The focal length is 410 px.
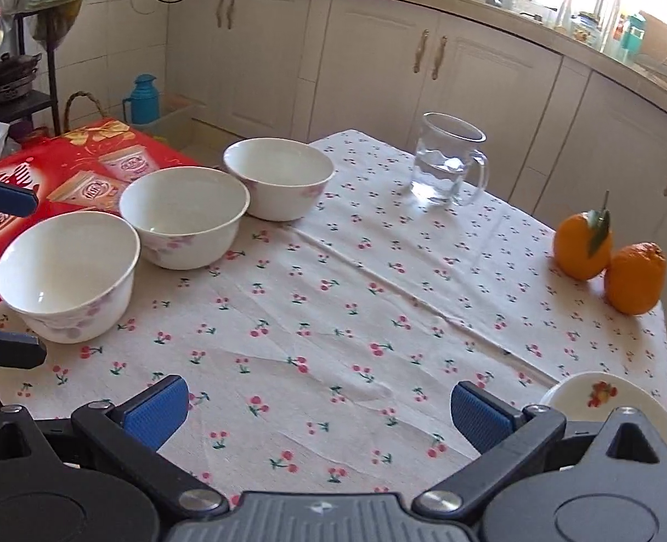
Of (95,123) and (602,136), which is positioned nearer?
(95,123)

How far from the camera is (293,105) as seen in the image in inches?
55.57

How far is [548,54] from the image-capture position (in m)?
0.879

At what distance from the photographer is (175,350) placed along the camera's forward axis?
26.2 cm

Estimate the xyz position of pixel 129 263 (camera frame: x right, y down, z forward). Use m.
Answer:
(-0.140, -0.006, 0.257)

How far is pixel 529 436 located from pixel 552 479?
0.022m

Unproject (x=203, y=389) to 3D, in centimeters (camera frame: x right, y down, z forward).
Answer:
(-8.3, 7.5, 24.4)

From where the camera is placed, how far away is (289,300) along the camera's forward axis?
322 millimetres

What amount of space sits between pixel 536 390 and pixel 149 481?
0.314m

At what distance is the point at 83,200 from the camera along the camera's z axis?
0.416 m

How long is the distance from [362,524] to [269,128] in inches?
63.34

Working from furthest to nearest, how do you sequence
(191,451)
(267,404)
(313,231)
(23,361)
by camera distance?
(313,231)
(267,404)
(191,451)
(23,361)

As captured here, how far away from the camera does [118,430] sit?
0.261 ft

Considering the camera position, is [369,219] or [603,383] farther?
[369,219]

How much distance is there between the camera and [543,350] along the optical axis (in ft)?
1.088

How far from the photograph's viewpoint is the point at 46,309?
0.840 ft

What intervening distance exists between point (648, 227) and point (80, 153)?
135.4 cm

